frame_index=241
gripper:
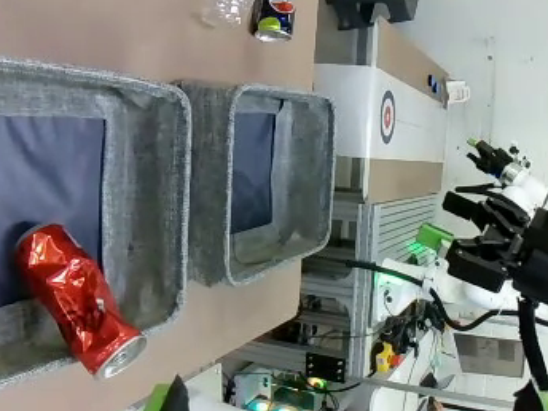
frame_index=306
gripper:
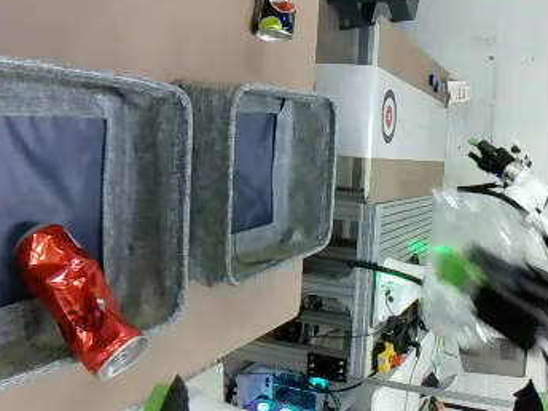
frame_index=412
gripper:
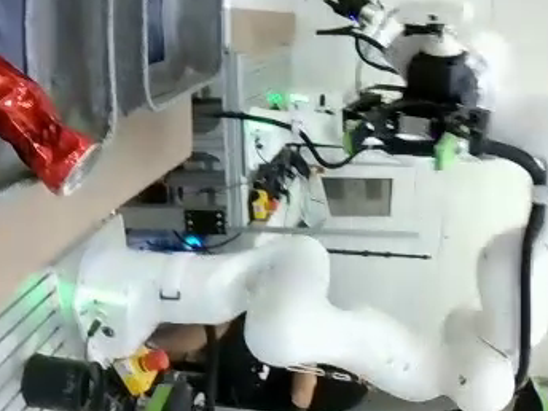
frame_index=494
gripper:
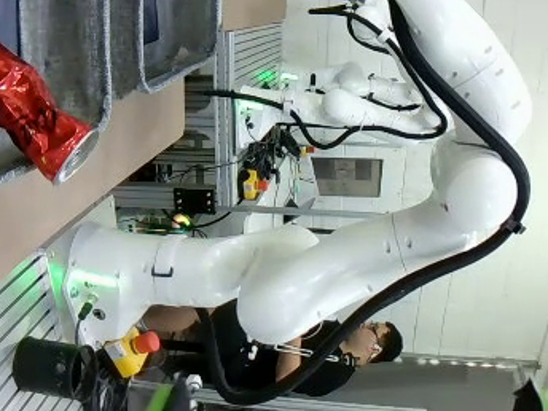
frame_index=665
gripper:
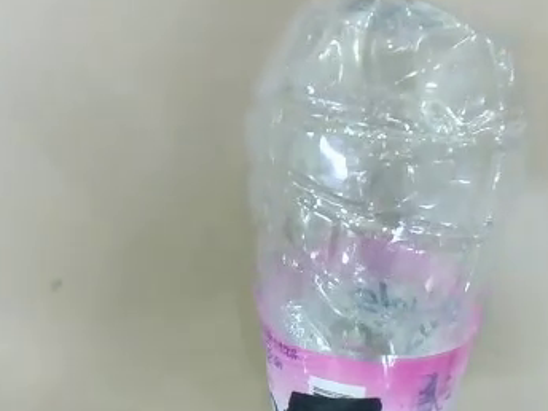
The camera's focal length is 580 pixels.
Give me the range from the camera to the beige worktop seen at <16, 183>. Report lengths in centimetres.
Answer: 15.6 cm.
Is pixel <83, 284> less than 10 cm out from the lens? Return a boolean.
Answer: False
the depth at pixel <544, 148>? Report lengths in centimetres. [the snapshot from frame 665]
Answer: 14.4 cm.
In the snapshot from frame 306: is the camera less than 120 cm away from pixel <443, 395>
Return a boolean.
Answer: False
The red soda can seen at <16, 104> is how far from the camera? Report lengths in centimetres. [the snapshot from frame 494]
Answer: 38.9 cm.
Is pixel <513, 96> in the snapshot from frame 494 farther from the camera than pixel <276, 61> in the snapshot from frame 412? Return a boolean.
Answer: False
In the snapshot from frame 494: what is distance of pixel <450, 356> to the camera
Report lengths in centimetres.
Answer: 424.0 cm.
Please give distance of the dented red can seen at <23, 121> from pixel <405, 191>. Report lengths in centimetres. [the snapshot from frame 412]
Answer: 365.2 cm.
